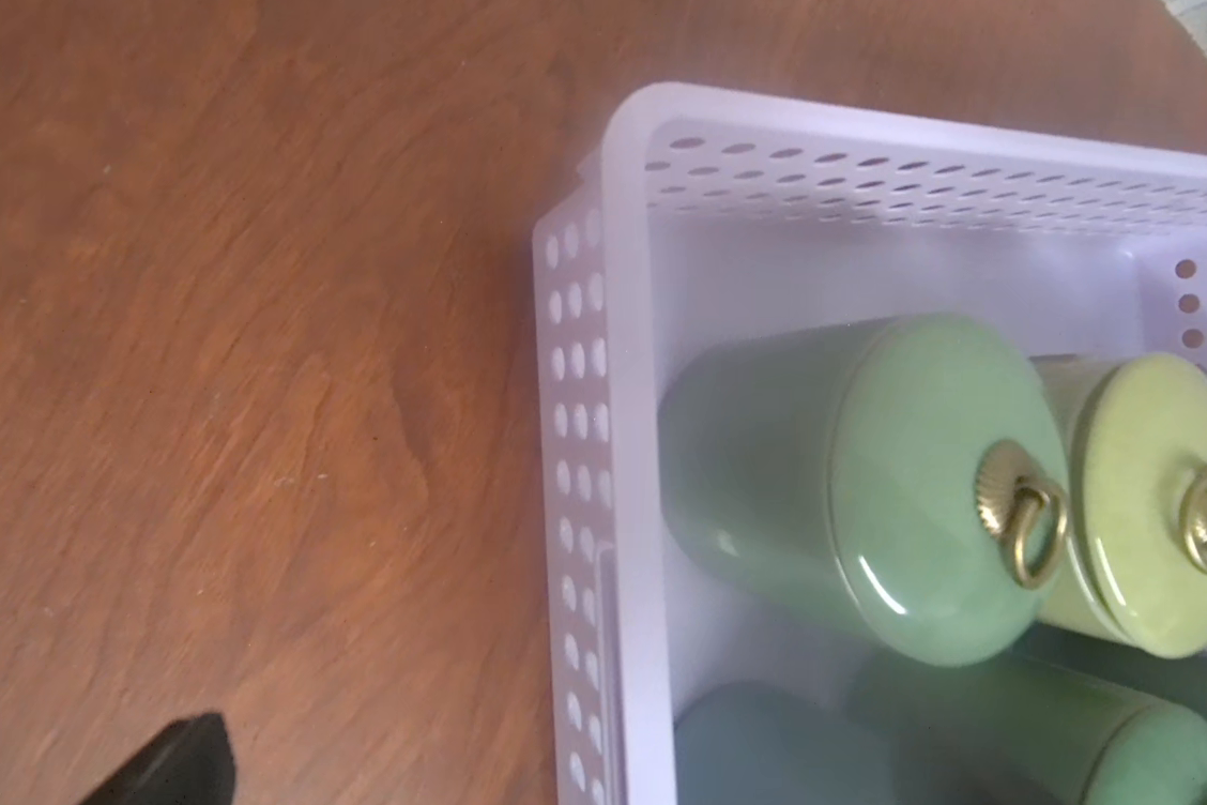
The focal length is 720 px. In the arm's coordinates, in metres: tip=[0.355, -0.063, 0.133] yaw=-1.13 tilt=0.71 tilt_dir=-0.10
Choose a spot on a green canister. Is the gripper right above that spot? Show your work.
Green canister: at (866, 467)
Spot straight below the gripper: (397, 569)
Gap right in the picture: about 0.091 m
Gap up in the picture: about 0.029 m
Picture right, in the arm's axes = (cos(yaw), sin(yaw)) = (cos(-1.13), sin(-1.13)) = (0.427, -0.904)
Picture up, in the arm's axes = (-sin(yaw), cos(yaw)) = (0.904, 0.427)
Move = gap right * picture right + gap up * picture up = 0.091 * (0.427, -0.904) + 0.029 * (0.904, 0.427) = (0.065, -0.070) m
New position = tip + move = (0.355, -0.063) + (0.065, -0.070) = (0.420, -0.133) m
Length of the move = sqrt(0.065^2 + (-0.070)^2) = 0.096 m
Lined up (within 0.02 m)? 0.096 >= 0.02, so no
